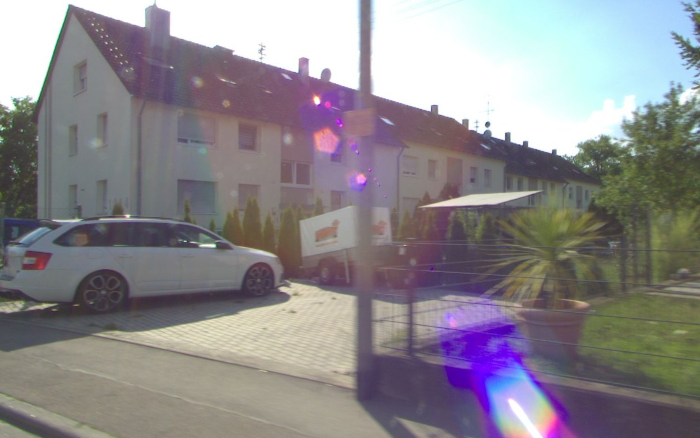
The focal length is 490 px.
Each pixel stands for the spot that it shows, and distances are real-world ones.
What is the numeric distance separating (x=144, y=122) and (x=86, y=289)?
13521 mm

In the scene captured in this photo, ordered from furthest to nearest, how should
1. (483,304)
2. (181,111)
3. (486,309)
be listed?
(181,111) → (483,304) → (486,309)

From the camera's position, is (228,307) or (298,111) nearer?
(228,307)

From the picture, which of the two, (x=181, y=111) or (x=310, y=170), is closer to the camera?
(x=181, y=111)

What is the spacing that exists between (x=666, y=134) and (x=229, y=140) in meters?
17.1

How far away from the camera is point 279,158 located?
78.9 ft

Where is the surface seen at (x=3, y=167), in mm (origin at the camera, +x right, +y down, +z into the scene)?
(-23849, -3455, 36480)

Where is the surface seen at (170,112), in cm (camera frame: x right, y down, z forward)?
(-714, -412, 2046)

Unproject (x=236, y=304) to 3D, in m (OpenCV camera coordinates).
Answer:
(-2.00, 1.47, 8.98)

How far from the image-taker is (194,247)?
889 cm

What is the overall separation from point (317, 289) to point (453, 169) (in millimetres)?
27091

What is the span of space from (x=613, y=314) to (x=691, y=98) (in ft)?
33.1

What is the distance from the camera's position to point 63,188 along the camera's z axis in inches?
1003

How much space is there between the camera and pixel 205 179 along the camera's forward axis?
2152cm

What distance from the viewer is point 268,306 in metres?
9.02

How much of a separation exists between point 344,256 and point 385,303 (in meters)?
2.36

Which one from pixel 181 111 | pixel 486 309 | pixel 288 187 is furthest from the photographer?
pixel 288 187

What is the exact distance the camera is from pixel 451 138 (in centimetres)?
3795

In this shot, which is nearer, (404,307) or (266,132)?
(404,307)

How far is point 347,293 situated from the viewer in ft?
34.4

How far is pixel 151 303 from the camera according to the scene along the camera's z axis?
928 centimetres

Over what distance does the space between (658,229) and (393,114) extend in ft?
90.7

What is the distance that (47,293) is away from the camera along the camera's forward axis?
7444 mm
